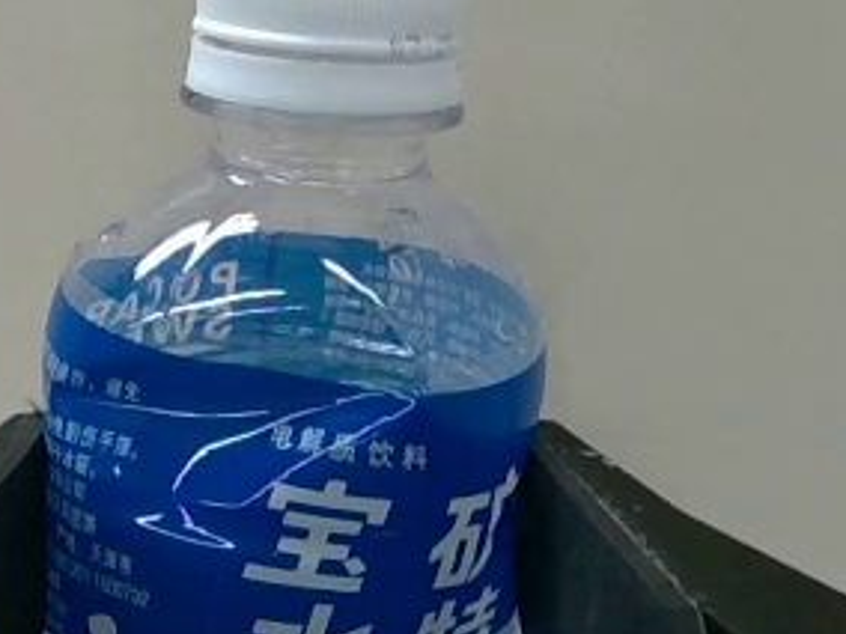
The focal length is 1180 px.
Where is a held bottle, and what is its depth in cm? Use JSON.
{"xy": [293, 596], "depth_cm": 11.5}
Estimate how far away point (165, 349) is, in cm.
11.8
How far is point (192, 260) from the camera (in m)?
0.124
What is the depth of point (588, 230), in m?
0.427
